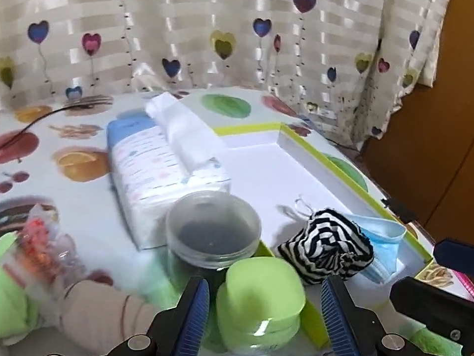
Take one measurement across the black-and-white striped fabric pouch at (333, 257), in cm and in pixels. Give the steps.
Physical span: about 5.8 cm
Edges: (305, 226), (351, 276)
Span in the image = sqrt((351 - 305)^2 + (276 - 226)^2) = 68 px
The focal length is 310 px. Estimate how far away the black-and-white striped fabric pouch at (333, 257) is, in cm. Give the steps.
Depth = focal length * physical span / span in the image = 310 * 5.8 / 68 = 26.4 cm
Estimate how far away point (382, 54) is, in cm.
85.3
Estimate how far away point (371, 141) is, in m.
1.129
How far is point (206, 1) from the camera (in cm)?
56.0
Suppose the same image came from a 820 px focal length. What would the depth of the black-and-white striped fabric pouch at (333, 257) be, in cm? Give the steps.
Depth = focal length * physical span / span in the image = 820 * 5.8 / 68 = 69.9 cm
